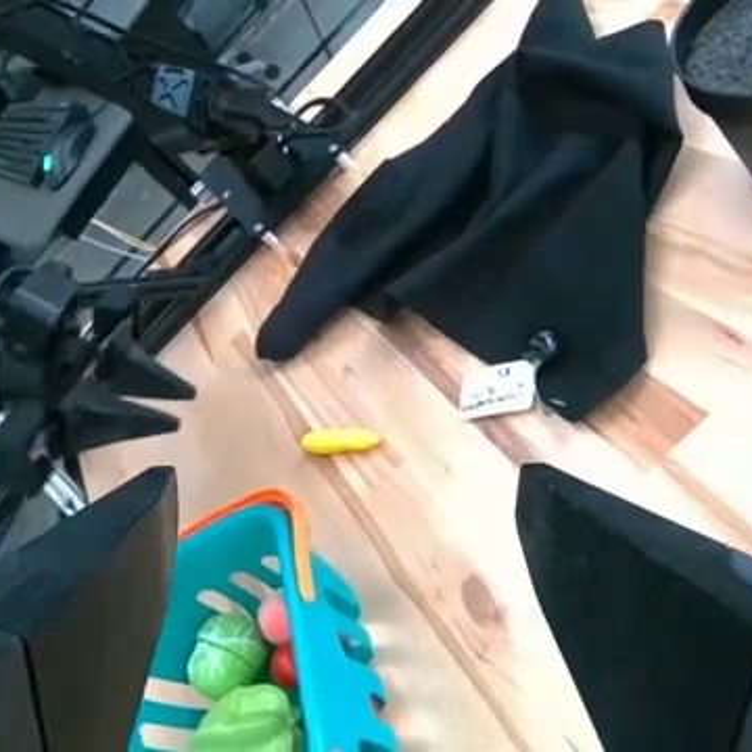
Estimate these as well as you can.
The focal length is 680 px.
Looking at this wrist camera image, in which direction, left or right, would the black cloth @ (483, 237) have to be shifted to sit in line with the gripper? Left
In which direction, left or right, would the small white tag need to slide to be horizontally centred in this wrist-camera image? Left
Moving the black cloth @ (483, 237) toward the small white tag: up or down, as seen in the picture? Down
